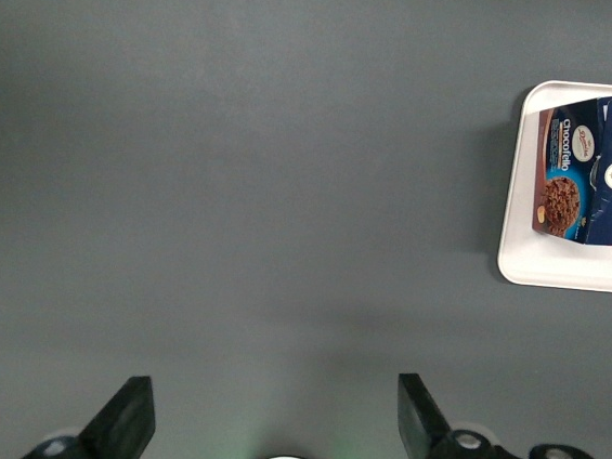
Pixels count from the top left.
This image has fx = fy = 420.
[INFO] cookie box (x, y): (x=589, y=170)
